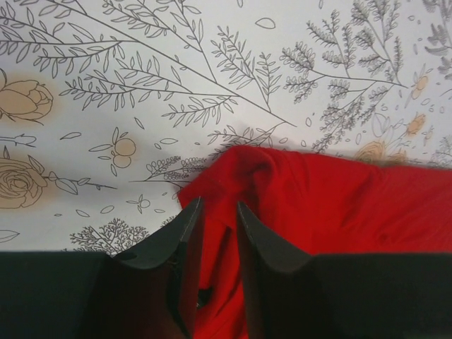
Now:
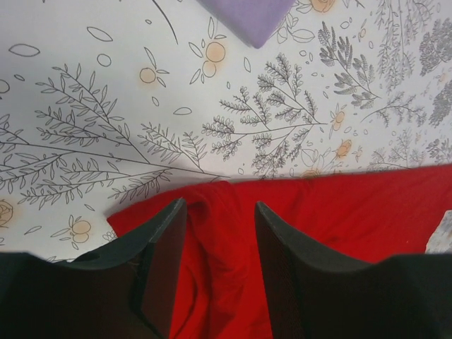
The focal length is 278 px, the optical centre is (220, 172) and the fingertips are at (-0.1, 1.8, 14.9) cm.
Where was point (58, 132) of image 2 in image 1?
[124, 8]
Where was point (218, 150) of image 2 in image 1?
[292, 87]
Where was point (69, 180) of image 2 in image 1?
[123, 79]
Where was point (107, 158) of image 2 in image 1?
[172, 62]
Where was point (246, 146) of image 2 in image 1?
[321, 91]
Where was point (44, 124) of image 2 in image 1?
out of view
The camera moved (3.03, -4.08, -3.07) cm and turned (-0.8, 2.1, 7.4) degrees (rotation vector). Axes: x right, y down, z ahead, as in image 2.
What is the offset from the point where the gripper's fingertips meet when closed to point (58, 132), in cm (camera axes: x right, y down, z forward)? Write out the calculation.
Match in image 1: (124, 8)
Lens distortion: small
Corrected for the turn = (124, 8) rotated by (0.8, -2.1, -7.4) degrees = (90, 15)
Disparity in y = 15 - 132 = -117 px
Pixels from centre = 15 - 172 = -157 px
Depth = (focal length * move down - pixels from centre * move ahead) / disparity = (278 * (-4.08) - (-157) * (-3.07)) / (-117) = (-1134.24 - 481.99) / (-117) = -1616.23 / (-117) = 13.8 cm
Right of the camera = (x - centre x) * depth / focal length = (58 - 220) * 13.8 / 278 = -8.0 cm
Down from the camera = (y - centre y) * depth / focal length = (132 - 172) * 13.8 / 278 = -2.0 cm
Offset = (right, down, depth) - fingertips = (-8.0, -2.0, 13.8) - (-0.1, 1.8, 14.9) = (-7.9, -3.8, -1.1) cm
Between the fingers? no
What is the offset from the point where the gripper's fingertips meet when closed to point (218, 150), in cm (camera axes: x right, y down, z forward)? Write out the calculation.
Match in image 1: (292, 87)
Lens distortion: small
Corrected for the turn = (292, 87) rotated by (0.8, -2.1, -7.4) degrees = (270, 76)
Disparity in y = 76 - 150 = -74 px
Pixels from centre = 76 - 172 = -96 px
Depth = (focal length * move down - pixels from centre * move ahead) / disparity = (278 * (-4.08) - (-96) * (-3.07)) / (-74) = (-1134.24 - 294.72) / (-74) = -1428.96 / (-74) = 19.3 cm
Right of the camera = (x - centre x) * depth / focal length = (218 - 220) * 19.3 / 278 = -0.1 cm
Down from the camera = (y - centre y) * depth / focal length = (150 - 172) * 19.3 / 278 = -1.5 cm
Offset = (right, down, depth) - fingertips = (-0.1, -1.5, 19.3) - (-0.1, 1.8, 14.9) = (0.0, -3.3, 4.4) cm
Between the fingers? no
